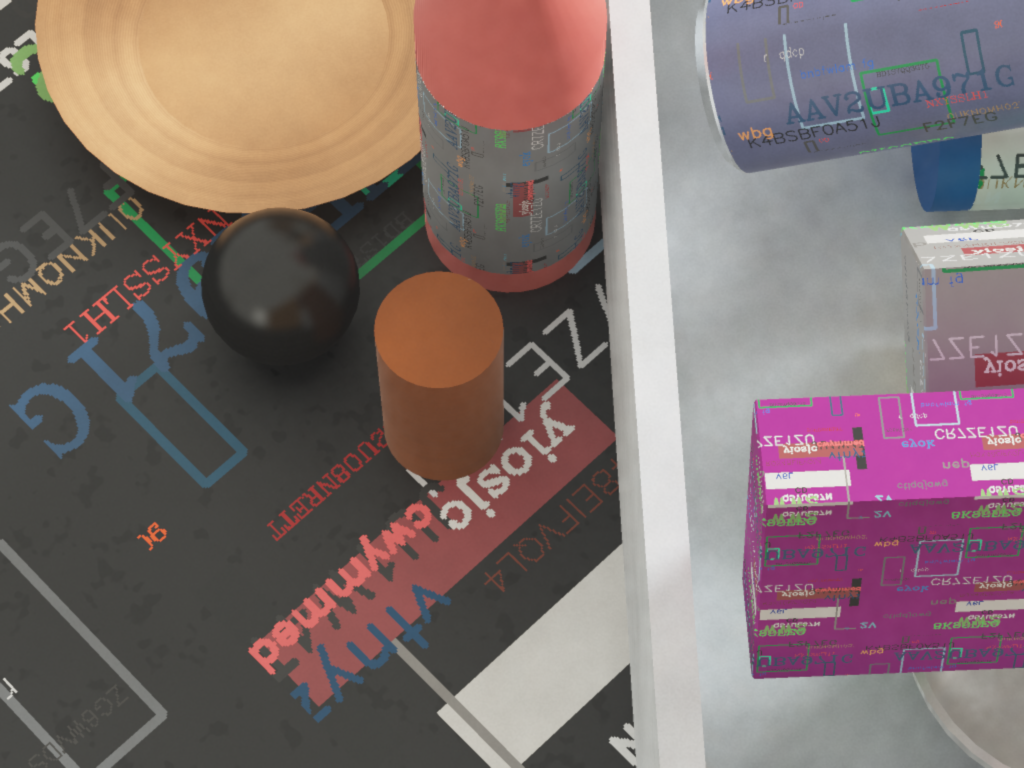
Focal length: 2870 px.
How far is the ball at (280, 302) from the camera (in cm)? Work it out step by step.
Actual size ≈ 5.5 cm
Endpoints: (273, 208), (286, 364)
Apparent size = √((286 − 273)² + (364 − 208)²) = 157 px
Distance from the camera = focal length × actual size ÷ apparent size = 2870 × 5.5 ÷ 157 = 100.5 cm
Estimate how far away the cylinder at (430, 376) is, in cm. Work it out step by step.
Actual size ≈ 4.2 cm
Endpoints: (379, 378), (503, 374)
Apparent size = √((503 − 379)² + (378 − 374)²) = 124 px
Distance from the camera = focal length × actual size ÷ apparent size = 2870 × 4.2 ÷ 124 = 97.2 cm
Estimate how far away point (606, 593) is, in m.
1.012
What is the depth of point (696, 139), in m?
1.083
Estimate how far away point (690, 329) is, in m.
1.051
